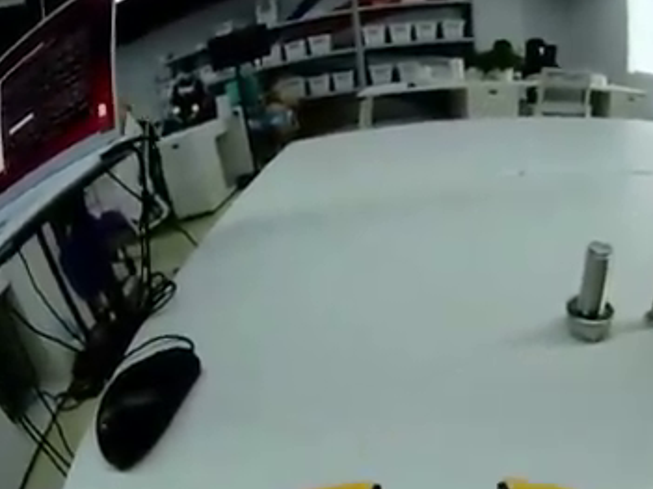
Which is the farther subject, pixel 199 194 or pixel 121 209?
pixel 199 194

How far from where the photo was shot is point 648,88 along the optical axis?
2.772m

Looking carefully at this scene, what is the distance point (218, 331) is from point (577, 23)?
18.586 ft

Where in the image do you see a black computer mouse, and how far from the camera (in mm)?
[146, 402], 245 mm

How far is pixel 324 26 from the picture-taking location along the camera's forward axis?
4850mm

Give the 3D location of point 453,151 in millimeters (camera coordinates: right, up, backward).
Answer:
(237, 187, -729)

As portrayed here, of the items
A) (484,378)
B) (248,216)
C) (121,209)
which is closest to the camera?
(484,378)

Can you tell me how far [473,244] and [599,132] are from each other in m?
0.727

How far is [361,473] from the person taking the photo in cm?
18.3

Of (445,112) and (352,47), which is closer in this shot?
(445,112)

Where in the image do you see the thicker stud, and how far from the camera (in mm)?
[592,289], 212 mm

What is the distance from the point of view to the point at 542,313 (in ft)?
0.847

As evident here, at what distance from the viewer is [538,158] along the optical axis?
2.028 ft

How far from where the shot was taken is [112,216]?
6.243 feet

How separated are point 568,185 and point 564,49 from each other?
5219mm

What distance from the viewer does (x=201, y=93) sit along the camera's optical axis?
4.398 meters

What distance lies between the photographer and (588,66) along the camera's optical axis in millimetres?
3804

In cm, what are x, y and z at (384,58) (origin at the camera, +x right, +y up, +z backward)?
(61.3, 249.3, -481.4)

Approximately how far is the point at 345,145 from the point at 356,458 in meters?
0.843
